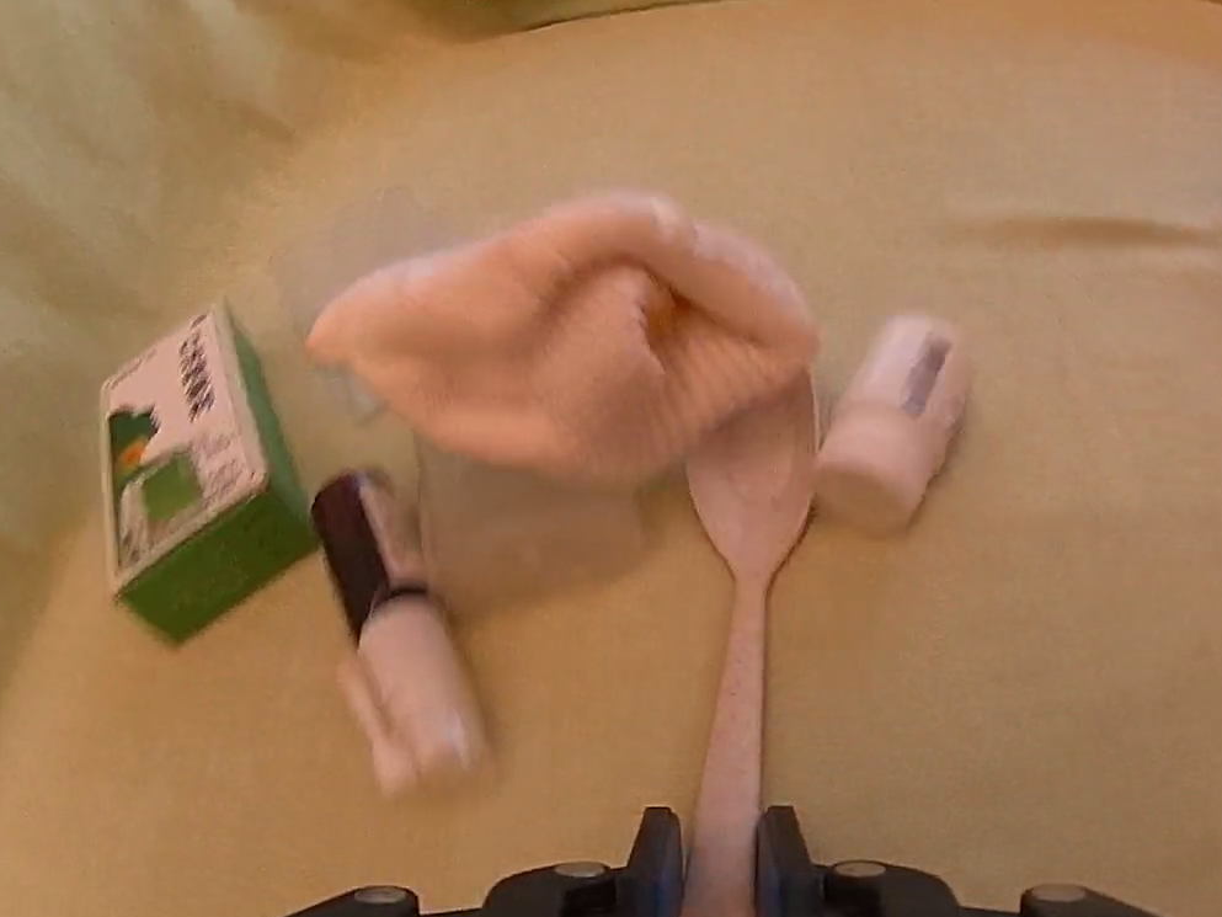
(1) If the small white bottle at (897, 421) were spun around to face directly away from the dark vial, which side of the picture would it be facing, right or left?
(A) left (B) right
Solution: (B)
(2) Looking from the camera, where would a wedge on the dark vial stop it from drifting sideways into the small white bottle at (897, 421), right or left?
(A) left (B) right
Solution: (B)
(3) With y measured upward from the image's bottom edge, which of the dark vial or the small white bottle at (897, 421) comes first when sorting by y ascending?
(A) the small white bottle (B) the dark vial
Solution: (B)
